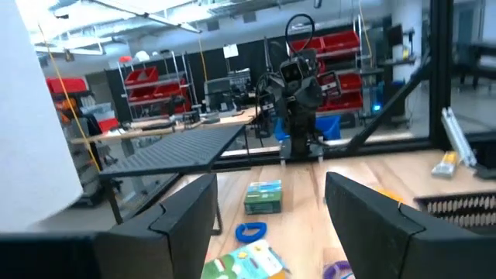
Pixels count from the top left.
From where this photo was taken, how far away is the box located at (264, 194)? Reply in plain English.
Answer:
Looks like 51.5 centimetres.
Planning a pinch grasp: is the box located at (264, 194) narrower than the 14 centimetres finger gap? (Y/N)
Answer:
Y
